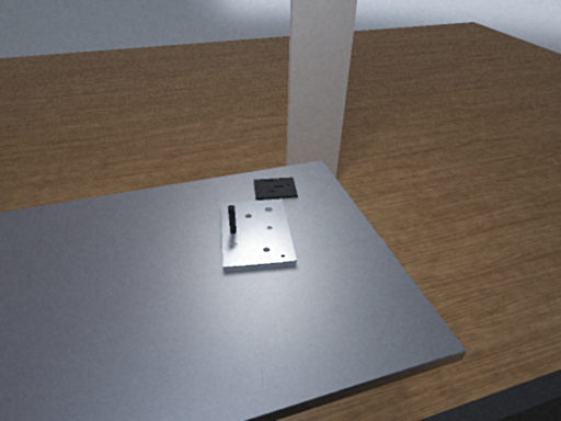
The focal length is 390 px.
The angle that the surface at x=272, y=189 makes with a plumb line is 90°.
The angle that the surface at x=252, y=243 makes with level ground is 0°.
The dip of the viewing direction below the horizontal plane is 39°.
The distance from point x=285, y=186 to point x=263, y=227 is 0.17 m.
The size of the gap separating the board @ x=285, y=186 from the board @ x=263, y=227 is 0.02 m.
